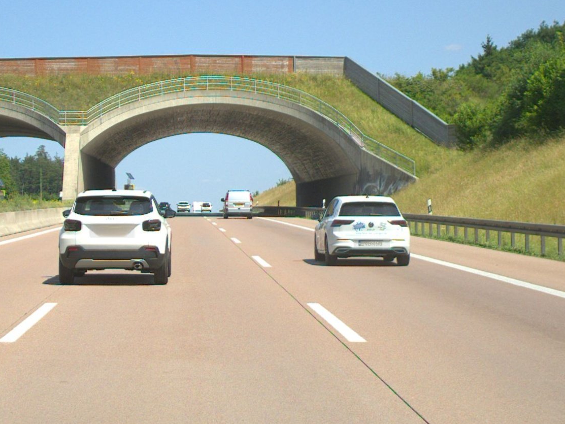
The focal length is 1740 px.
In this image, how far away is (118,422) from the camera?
11161 mm

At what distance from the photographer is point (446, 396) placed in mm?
12727

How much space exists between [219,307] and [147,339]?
4.58 metres

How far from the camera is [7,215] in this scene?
59.1 m

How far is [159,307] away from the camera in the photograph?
21.9 m

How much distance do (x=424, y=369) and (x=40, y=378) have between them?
128 inches

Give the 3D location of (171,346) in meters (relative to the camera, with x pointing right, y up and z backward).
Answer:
(-1.06, -1.27, -16.62)

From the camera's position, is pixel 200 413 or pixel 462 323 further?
pixel 462 323

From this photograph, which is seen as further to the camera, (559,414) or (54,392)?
(54,392)

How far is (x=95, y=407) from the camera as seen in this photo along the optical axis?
1188 centimetres

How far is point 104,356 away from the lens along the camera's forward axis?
15439 mm

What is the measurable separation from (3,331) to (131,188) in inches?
331

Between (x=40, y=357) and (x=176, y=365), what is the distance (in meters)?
1.37

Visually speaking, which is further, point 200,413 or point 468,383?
point 468,383

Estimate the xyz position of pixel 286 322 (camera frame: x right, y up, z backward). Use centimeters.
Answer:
(4, -122, -1937)

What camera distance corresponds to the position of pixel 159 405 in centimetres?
1205

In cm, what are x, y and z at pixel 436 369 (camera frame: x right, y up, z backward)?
(129, -131, -1465)

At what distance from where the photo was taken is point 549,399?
12.6 metres

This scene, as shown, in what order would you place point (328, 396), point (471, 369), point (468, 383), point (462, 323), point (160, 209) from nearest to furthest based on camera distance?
point (328, 396) < point (468, 383) < point (471, 369) < point (462, 323) < point (160, 209)

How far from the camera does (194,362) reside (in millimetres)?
14985

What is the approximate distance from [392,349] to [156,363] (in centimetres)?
258

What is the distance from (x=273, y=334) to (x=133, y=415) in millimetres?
6597

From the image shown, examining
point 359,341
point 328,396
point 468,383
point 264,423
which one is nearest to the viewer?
point 264,423
